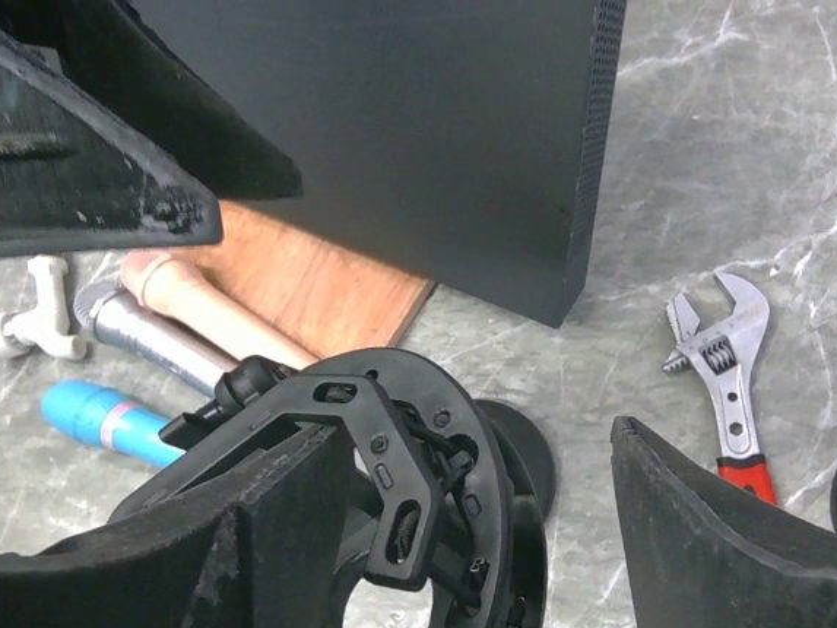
With the silver microphone at [111, 314] held still, would the gripper need to move right to line up with it? Write 1 for yes and 0 for no.
0
is the blue microphone at [89, 409] to the right of the robot's gripper? Write 1 for yes and 0 for no.
0
In the frame, which way do you look from the silver microphone at [111, 314] to find the blue microphone at [89, 409]: down or up?
down
